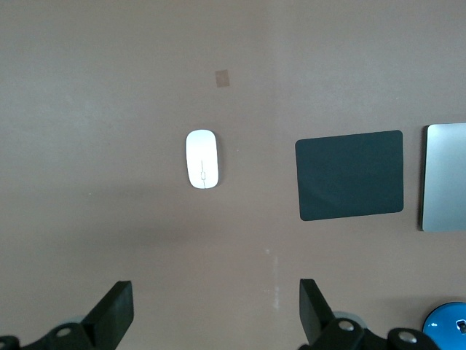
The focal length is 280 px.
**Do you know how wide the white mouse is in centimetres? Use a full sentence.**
In reality, the white mouse is 6cm wide.

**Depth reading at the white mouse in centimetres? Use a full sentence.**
The estimated depth of the white mouse from the camera is 54cm.

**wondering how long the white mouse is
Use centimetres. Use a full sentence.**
Along its longest axis, the white mouse measures 11cm.

